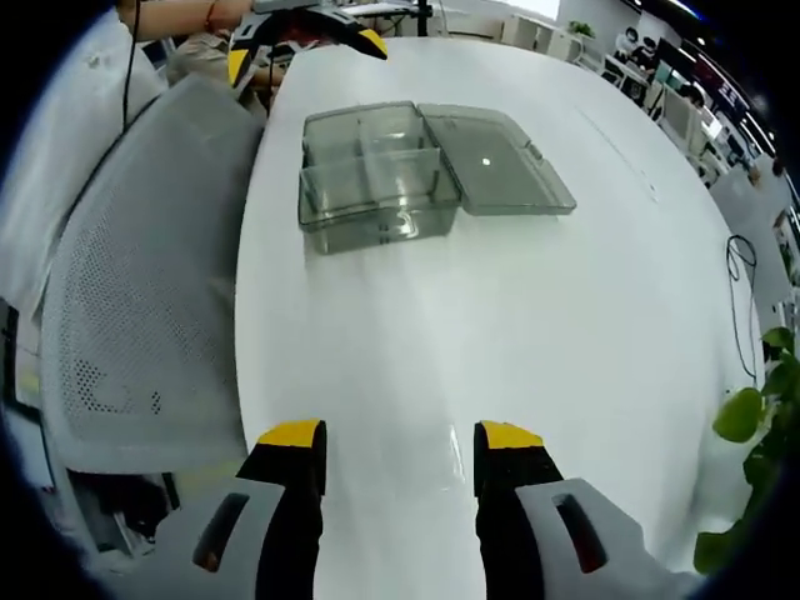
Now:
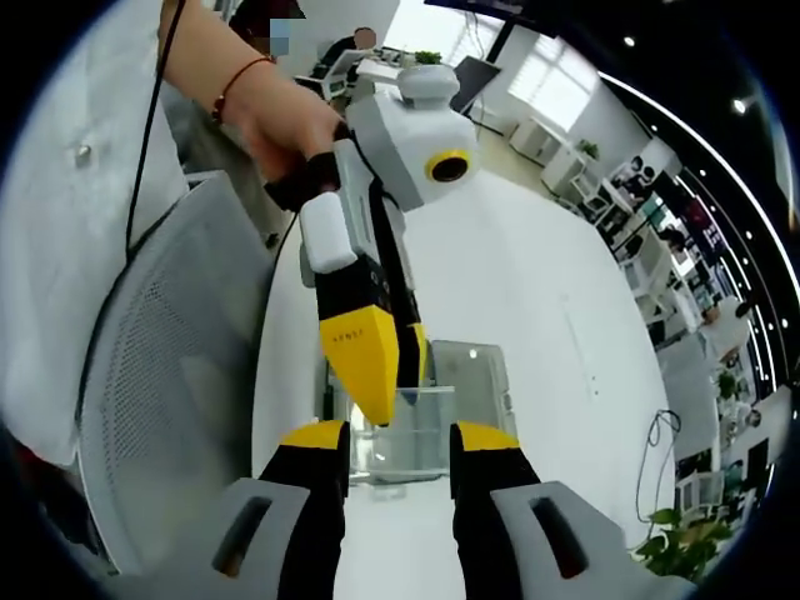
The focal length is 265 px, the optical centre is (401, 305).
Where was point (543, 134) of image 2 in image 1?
[531, 26]
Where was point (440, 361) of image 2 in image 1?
[435, 122]
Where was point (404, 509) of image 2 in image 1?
[432, 287]
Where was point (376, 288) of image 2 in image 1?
moved
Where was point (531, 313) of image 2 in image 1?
[542, 110]
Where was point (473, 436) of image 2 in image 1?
on the gripper
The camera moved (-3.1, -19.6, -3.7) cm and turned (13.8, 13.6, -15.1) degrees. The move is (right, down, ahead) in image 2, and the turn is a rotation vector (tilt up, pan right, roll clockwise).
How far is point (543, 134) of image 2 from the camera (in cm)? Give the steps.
Same point in image 1: (531, 26)
Lens distortion: too large to triangulate
Depth ≈ 340.5 cm
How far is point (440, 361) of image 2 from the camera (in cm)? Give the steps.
Same point in image 1: (435, 122)
Lens distortion: too large to triangulate
Depth ≈ 31.7 cm
